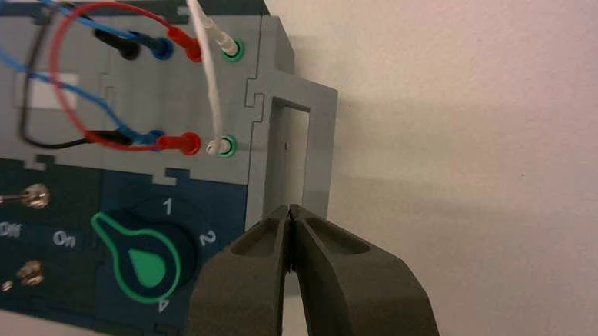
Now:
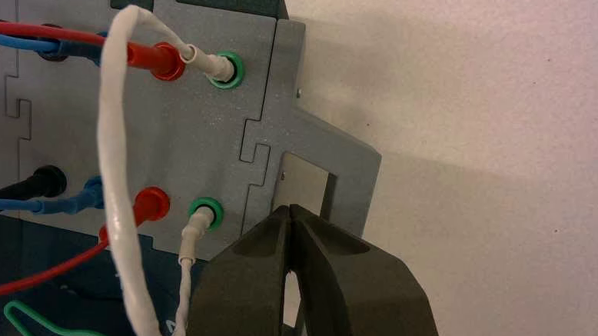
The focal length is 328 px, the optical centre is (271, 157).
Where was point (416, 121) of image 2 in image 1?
[376, 91]
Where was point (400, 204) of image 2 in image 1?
[375, 151]
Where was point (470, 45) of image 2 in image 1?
[403, 38]
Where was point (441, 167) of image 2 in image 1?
[399, 120]
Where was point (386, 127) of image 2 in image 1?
[356, 98]
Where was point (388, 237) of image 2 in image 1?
[370, 177]
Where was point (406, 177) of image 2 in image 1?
[376, 130]
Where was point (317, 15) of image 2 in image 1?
[301, 35]
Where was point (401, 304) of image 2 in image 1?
on the gripper
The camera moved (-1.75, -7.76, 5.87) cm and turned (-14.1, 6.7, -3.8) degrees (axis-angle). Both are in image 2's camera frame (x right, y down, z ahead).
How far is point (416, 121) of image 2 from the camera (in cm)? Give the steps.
Same point in image 1: (376, 91)
Lens distortion: small
Corrected for the turn = (376, 91) rotated by (14.1, -6.7, 3.8) degrees = (349, 11)
Disparity in y = 11 − 121 = -110 px
Pixels from centre = 11 − 157 = -146 px
Depth = (focal length × move down − pixels from centre × move ahead) / disparity = (328 × (-7.76) − (-146) × 5.87) / (-110) = (-2545.28 − (-857.02)) / (-110) = -1688.26 / (-110) = 15.3 cm
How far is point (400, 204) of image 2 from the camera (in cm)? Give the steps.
Same point in image 1: (375, 151)
Lens distortion: small
Corrected for the turn = (375, 151) rotated by (14.1, -6.7, 3.8) degrees = (339, 75)
Disparity in y = 75 − 204 = -129 px
Pixels from centre = 75 − 157 = -82 px
Depth = (focal length × move down − pixels from centre × move ahead) / disparity = (328 × (-7.76) − (-82) × 5.87) / (-129) = (-2545.28 − (-481.34)) / (-129) = -2063.94 / (-129) = 16.0 cm
